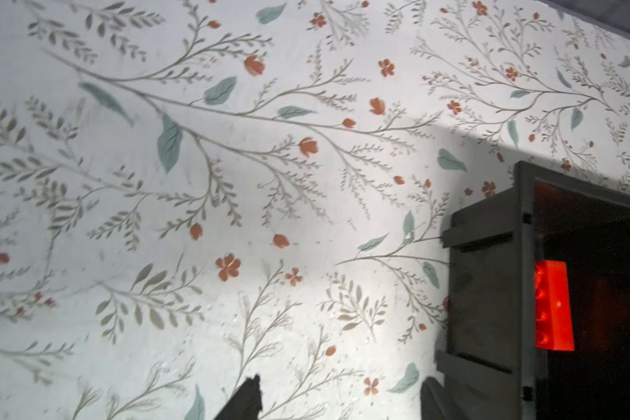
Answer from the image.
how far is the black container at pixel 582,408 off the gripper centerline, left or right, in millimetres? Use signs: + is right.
186

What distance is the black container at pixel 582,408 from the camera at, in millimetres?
209

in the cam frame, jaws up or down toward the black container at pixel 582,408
down

